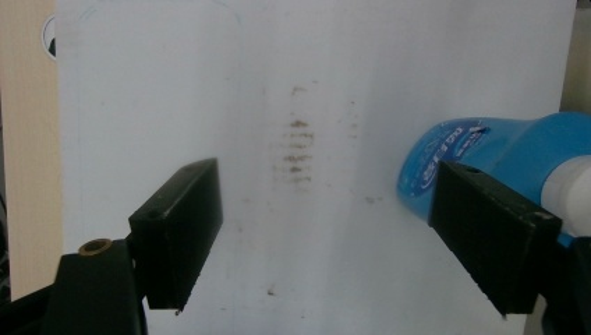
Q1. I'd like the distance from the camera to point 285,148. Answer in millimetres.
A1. Roughly 301 mm

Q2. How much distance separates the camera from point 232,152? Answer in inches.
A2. Roughly 12.1 in

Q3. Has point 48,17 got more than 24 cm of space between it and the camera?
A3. Yes

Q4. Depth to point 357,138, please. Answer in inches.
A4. Roughly 11.5 in

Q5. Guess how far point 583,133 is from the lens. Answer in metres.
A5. Roughly 0.128 m

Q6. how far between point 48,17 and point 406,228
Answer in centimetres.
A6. Roughly 44.8 cm

